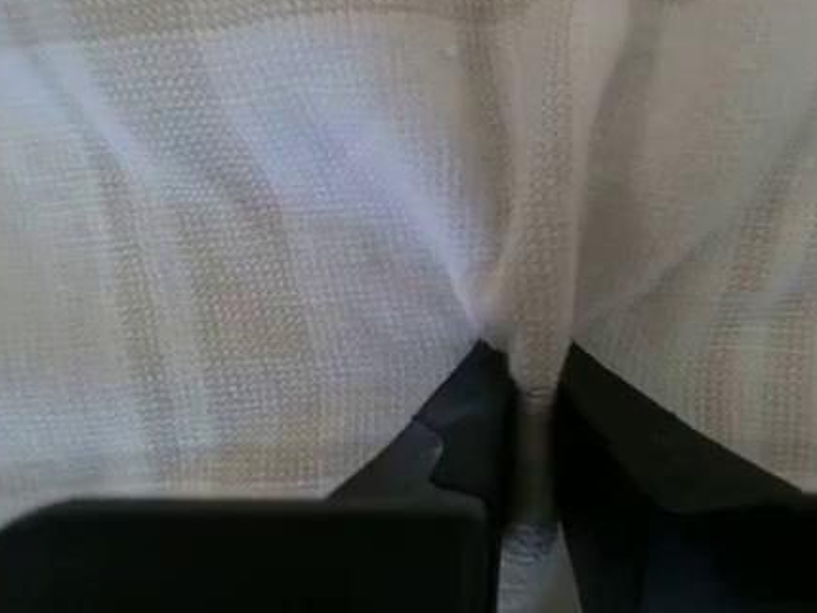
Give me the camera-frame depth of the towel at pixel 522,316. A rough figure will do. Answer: 0.10 meters
